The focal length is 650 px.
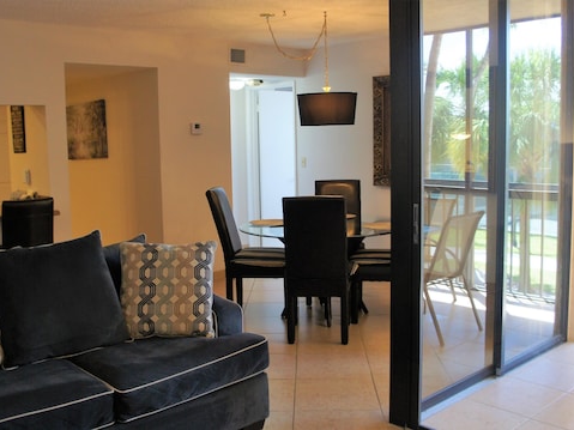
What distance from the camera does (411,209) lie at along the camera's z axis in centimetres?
288

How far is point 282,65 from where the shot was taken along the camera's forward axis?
6972 millimetres

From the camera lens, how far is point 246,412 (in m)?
2.92

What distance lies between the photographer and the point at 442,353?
317 cm

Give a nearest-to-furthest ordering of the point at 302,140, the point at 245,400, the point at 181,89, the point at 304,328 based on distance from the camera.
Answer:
the point at 245,400 → the point at 304,328 → the point at 181,89 → the point at 302,140

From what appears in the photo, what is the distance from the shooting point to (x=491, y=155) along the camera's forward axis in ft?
11.1

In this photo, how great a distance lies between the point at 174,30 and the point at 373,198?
254 centimetres

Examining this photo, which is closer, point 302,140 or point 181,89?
point 181,89

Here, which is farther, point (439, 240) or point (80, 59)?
point (80, 59)

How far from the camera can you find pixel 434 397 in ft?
10.3

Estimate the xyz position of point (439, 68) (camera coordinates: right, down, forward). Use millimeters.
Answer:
(694, -667, 2979)

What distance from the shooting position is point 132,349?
114 inches

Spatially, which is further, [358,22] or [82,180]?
[82,180]

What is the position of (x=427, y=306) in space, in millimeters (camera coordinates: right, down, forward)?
(646, 420, 3010)

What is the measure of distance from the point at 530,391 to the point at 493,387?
0.19 m

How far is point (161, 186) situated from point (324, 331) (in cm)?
235

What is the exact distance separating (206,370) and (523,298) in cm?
200

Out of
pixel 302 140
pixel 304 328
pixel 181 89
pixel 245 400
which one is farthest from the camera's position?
pixel 302 140

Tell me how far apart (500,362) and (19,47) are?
14.0 feet

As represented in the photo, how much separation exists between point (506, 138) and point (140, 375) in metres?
2.22

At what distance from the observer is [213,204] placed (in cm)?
472

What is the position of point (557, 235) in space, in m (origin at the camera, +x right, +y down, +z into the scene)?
(1.67, 0.13, 4.03)

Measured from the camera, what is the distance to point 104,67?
19.2ft
